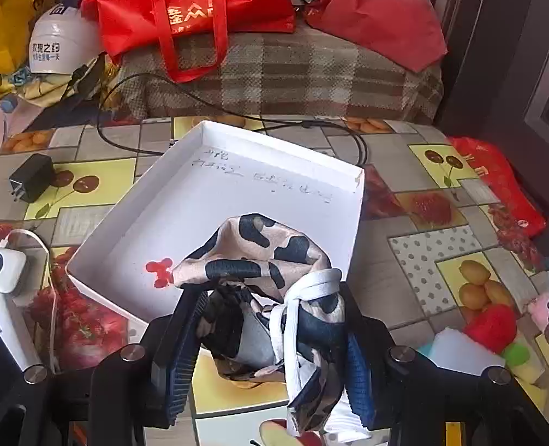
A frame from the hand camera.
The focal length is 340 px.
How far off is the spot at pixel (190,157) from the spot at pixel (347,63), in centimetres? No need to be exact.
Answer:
Approximately 39 cm.
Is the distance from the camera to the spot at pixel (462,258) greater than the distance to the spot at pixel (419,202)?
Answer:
No.
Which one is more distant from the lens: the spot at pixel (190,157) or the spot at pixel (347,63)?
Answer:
The spot at pixel (347,63).
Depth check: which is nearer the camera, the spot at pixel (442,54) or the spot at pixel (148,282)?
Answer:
The spot at pixel (148,282).
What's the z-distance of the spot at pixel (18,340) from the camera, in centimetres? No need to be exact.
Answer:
Approximately 22 cm.
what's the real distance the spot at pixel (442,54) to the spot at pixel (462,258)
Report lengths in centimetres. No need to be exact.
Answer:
Approximately 45 cm.
